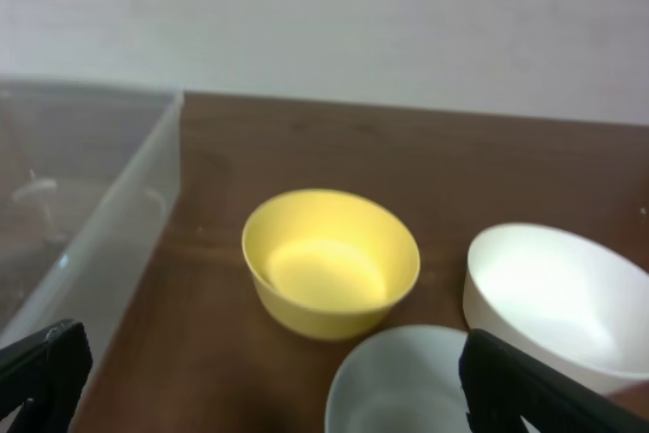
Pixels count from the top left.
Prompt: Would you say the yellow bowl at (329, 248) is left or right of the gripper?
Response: right

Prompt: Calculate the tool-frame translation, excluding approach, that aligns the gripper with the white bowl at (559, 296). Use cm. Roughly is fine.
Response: 21 right, then 10 down

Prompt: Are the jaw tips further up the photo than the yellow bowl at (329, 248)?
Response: no

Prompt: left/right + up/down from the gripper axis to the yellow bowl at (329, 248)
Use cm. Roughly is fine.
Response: 5 right, then 9 down

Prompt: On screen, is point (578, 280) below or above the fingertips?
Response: above

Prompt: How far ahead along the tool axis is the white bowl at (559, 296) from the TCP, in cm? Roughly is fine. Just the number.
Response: 16

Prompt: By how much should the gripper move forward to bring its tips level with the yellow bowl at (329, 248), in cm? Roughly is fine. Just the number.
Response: 21

